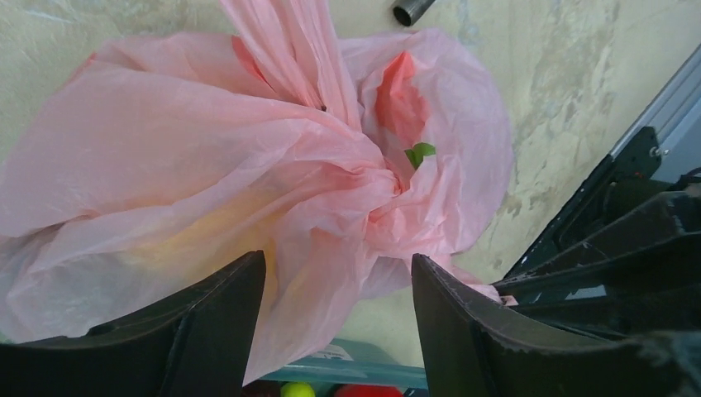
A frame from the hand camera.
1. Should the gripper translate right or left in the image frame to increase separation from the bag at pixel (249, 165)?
Right
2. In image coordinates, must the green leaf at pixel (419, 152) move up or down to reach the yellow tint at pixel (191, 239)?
Down
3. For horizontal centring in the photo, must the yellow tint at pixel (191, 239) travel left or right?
Right
